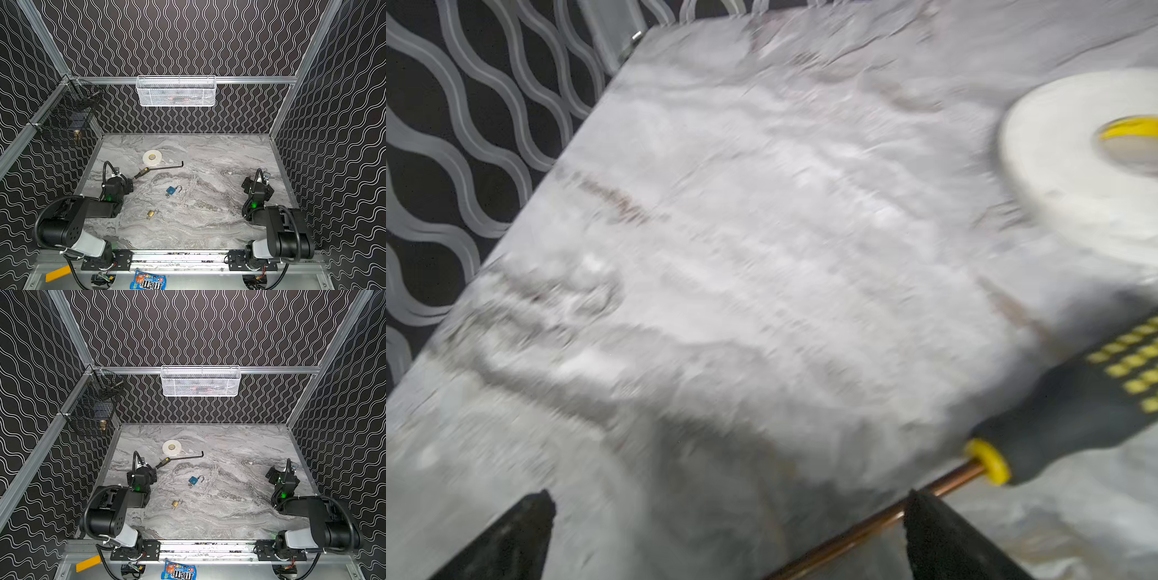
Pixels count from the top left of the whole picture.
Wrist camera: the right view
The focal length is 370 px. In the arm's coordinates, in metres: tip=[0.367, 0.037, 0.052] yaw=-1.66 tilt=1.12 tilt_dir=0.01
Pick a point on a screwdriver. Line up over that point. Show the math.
Screwdriver: pixel (1103, 389)
Going straight down, the gripper lands at: (751, 544)
Offset right in the picture ≈ 0.110 m
Offset up in the picture ≈ 0.031 m
Picture right, in the arm's axes = (cos(yaw), sin(yaw)) = (cos(-1.66), sin(-1.66)) = (-0.089, -0.996)
Picture up, in the arm's axes = (-sin(yaw), cos(yaw)) = (0.996, -0.089)
Move = offset right × picture right + offset up × picture up = 0.110 × (-0.089, -0.996) + 0.031 × (0.996, -0.089) = (0.021, -0.112) m
New position = tip + move = (0.367, 0.037) + (0.021, -0.112) = (0.388, -0.075) m
Distance to move = √(0.021² + (-0.112)²) = 0.114 m
Lined up before moving (within 0.02 m)? 0.114 ≥ 0.02, so no
